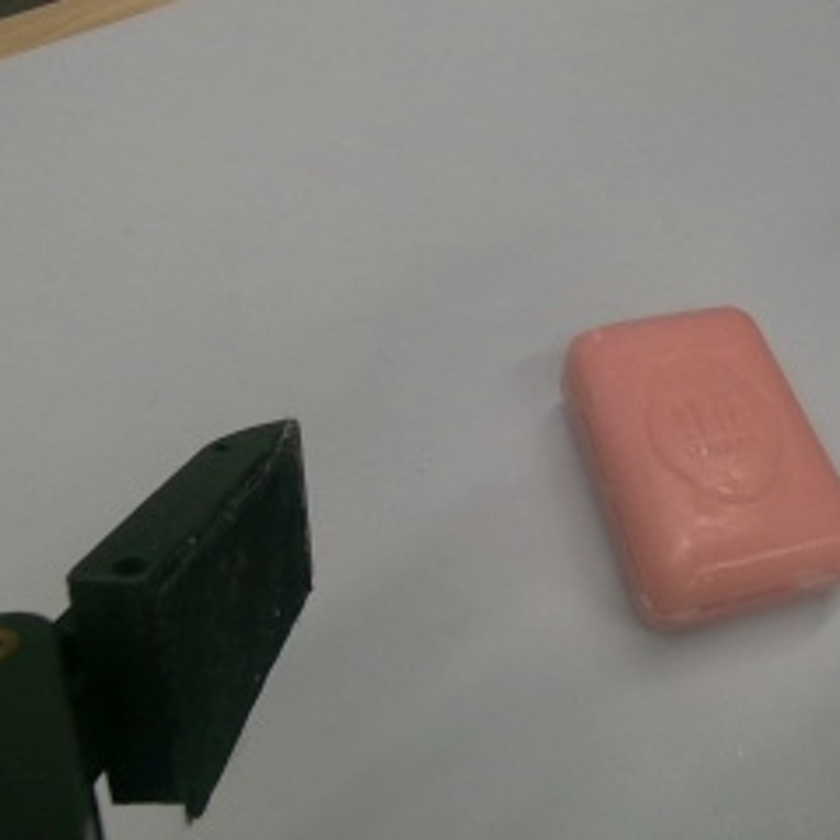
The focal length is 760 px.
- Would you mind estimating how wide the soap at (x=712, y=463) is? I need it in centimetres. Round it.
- 5cm.
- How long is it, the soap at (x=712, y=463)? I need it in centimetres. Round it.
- 8cm.
